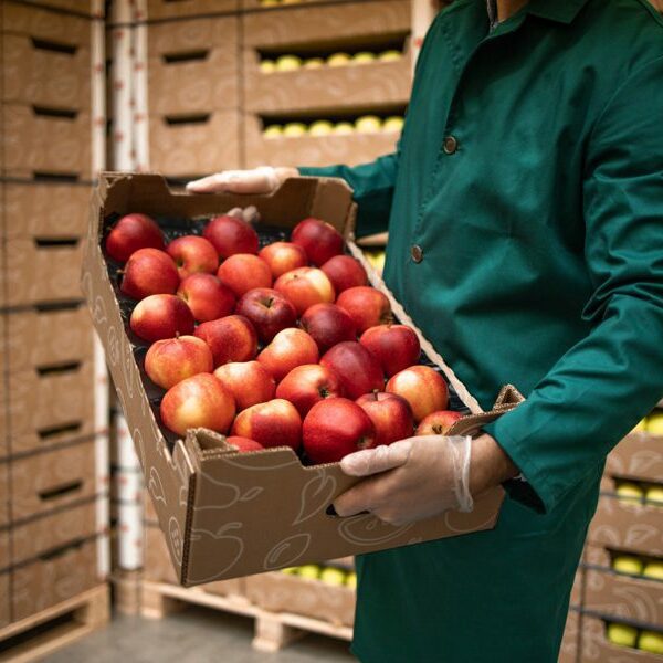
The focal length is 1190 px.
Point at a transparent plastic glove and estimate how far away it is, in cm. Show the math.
Position in the image: (409, 480)
Endpoints: (336, 500), (469, 467)
Span in the image = √((469 - 336)² + (500 - 467)²) = 137 px
Physical span ≈ 14.8 cm
Depth = focal length · physical span / span in the image = 1190 · 14.8 / 137 = 128.6 cm
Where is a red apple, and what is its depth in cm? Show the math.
Position in the image: (198, 406)
Endpoints: (160, 409), (233, 402)
Span in the image = √((233 - 160)² + (409 - 402)²) = 73 px
Physical span ≈ 8.2 cm
Depth = focal length · physical span / span in the image = 1190 · 8.2 / 73 = 133.7 cm
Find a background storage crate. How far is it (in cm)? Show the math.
Position in the image: (51, 406)
Endpoints: (10, 438), (92, 374)
Span in the image = √((92 - 10)² + (438 - 374)²) = 104 px
Physical span ≈ 25.3 cm
Depth = focal length · physical span / span in the image = 1190 · 25.3 / 104 = 289.5 cm
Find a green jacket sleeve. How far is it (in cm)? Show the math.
Position in the image: (367, 190)
Endpoints: (347, 166), (388, 223)
Span in the image = √((388 - 347)² + (223 - 166)²) = 70 px
Physical span ≈ 10.7 cm
Depth = focal length · physical span / span in the image = 1190 · 10.7 / 70 = 181.9 cm
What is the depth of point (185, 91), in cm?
292.0
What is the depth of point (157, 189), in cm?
167.7
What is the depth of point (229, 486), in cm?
121.3
